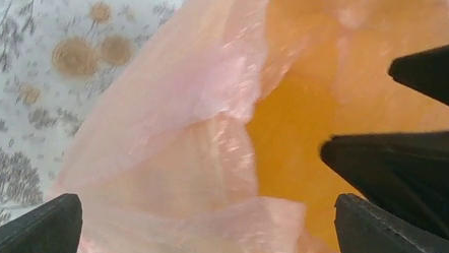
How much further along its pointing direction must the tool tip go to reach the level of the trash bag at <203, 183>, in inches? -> 0.5 inches
